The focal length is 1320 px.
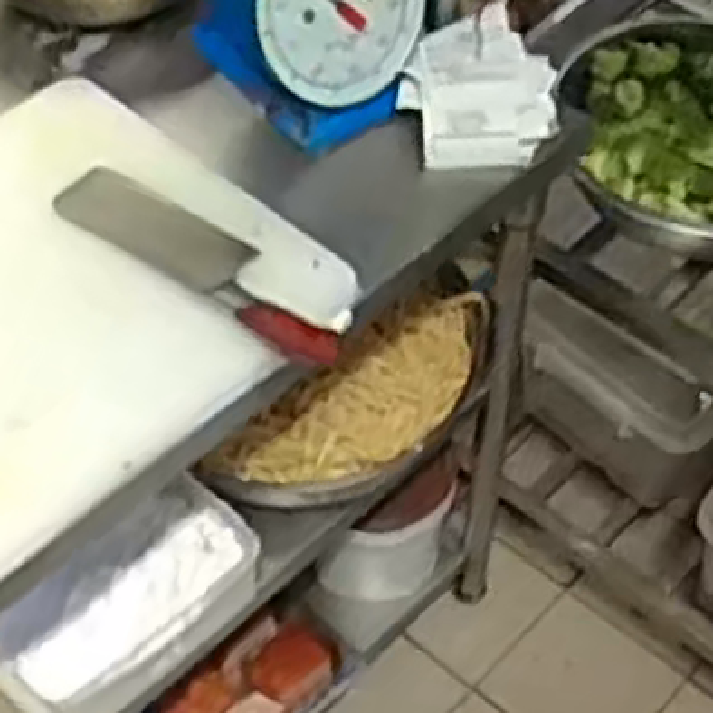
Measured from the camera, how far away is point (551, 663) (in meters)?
1.73

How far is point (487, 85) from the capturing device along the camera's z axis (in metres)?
1.08

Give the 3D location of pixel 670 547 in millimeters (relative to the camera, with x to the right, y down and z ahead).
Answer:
(399, 242, 1651)

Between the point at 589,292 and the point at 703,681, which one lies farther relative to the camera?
the point at 703,681

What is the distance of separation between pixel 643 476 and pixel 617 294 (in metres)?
0.50

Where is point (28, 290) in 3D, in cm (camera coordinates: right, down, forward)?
(-24.9, -4.9, 101.5)

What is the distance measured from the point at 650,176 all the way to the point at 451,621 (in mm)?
671

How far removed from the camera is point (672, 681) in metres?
1.74

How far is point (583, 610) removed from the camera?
176.7 centimetres

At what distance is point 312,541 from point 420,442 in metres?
0.18

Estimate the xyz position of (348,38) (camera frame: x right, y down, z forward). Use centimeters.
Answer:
(-0.6, -25.6, 108.9)

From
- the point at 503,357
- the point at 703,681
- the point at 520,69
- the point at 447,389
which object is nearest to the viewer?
the point at 520,69

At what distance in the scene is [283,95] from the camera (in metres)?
1.12

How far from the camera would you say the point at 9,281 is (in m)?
1.02

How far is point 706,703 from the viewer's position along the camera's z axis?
1686 millimetres

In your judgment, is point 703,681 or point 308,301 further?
point 703,681

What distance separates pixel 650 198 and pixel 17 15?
1.973 feet

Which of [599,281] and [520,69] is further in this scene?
[599,281]

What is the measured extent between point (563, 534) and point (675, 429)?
0.820 feet

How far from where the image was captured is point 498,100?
108.3cm

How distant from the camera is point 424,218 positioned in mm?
1079

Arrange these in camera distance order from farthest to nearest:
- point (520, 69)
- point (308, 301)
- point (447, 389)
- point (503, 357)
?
1. point (503, 357)
2. point (447, 389)
3. point (520, 69)
4. point (308, 301)

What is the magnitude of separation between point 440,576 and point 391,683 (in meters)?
0.15
